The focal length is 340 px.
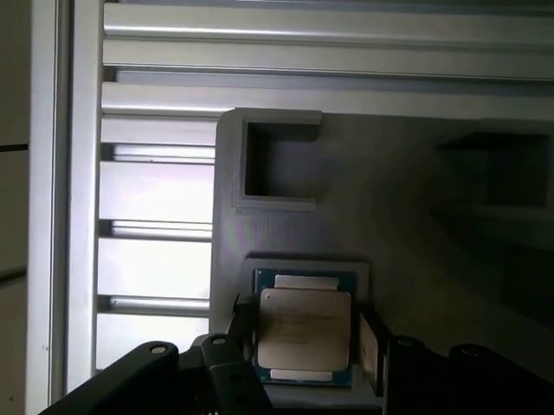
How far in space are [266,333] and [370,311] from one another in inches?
1.92

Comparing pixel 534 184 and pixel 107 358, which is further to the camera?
pixel 107 358

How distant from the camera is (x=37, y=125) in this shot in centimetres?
17.4

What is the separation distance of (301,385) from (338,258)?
0.205 feet

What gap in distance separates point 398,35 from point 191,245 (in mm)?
150

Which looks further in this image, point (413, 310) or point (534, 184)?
point (413, 310)

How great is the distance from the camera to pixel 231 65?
0.173 meters

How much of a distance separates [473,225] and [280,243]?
9.5 centimetres

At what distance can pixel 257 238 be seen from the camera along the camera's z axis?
0.551ft

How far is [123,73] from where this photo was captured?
0.575ft

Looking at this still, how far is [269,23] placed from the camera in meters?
0.172

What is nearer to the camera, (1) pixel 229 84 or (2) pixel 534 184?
(2) pixel 534 184

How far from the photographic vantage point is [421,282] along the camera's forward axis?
0.553 feet

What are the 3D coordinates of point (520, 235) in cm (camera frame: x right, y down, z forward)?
(12.0, 1.2, 16.7)

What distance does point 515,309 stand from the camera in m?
0.166

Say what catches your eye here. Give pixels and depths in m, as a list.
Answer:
- cpu (304, 334): 0.158 m

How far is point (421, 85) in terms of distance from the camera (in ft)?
0.567

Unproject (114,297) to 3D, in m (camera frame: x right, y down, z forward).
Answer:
(-0.086, 0.045, 0.179)
